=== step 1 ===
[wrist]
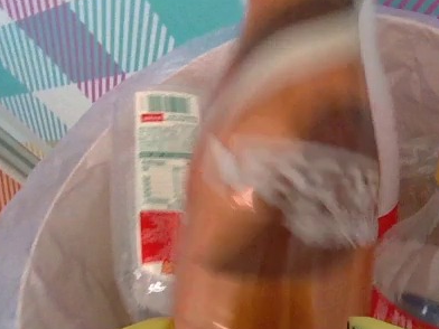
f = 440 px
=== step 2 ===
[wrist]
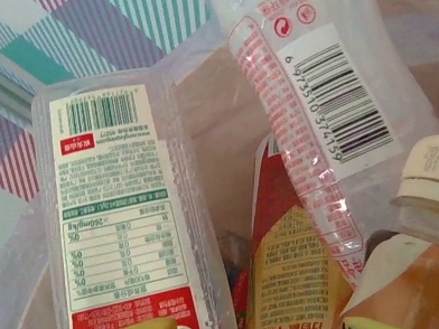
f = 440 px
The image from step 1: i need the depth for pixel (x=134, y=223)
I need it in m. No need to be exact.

0.22

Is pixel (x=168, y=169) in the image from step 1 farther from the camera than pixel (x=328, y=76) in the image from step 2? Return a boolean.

True

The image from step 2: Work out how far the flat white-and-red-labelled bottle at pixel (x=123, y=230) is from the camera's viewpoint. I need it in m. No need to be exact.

0.15

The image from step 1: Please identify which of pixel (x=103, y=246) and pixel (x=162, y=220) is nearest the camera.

pixel (x=162, y=220)

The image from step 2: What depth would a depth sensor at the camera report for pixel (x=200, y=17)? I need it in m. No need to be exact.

0.32

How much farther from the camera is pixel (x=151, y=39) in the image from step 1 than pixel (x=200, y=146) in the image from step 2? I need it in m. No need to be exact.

0.17

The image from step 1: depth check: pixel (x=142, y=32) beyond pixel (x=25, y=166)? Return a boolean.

False

